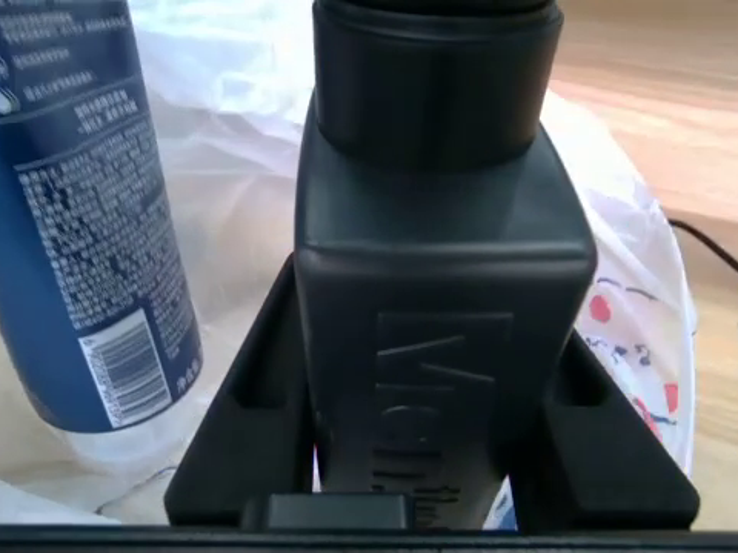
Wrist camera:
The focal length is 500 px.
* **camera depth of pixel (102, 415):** 15.1cm
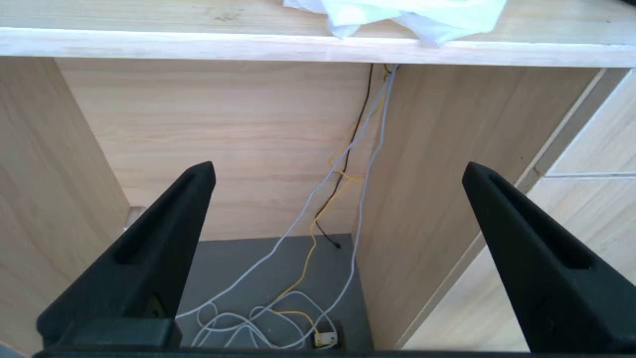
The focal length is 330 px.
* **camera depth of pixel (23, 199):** 58.2cm
